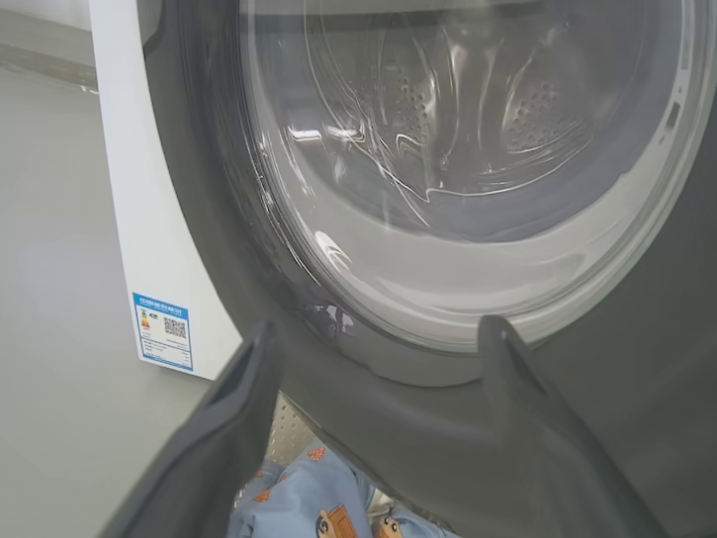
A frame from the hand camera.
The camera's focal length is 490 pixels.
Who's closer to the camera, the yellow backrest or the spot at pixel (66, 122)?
no yellow backrest in view

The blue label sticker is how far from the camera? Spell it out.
twenty-three inches

